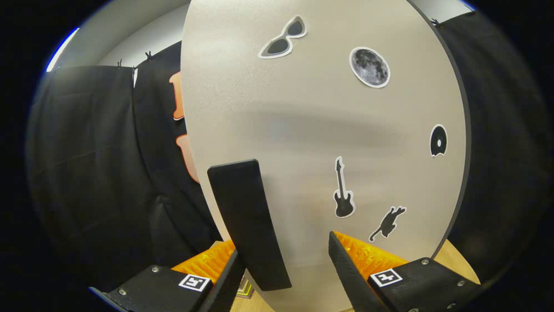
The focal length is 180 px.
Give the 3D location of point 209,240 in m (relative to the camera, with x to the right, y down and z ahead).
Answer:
(-0.377, 0.527, 0.851)

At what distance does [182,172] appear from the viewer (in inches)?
31.43

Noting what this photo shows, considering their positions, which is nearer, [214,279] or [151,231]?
[214,279]

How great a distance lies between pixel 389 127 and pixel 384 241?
0.492 feet

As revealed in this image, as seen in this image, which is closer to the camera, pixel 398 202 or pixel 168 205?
pixel 398 202

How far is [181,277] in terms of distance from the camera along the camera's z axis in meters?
0.063

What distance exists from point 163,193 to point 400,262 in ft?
3.400

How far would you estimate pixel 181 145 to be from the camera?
2.528ft

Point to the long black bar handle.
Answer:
(249,223)

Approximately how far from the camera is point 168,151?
795 mm

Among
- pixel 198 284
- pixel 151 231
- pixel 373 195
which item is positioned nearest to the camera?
pixel 198 284

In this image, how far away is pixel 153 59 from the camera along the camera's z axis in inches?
29.96

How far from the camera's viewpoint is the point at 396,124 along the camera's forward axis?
14.7 cm

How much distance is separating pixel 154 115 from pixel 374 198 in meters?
1.022

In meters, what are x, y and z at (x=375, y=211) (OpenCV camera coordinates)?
(0.100, 0.065, 0.157)

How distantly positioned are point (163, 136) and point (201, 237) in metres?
0.653

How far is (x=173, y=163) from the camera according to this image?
800mm

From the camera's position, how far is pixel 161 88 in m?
0.765

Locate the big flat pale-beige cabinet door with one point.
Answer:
(324, 137)
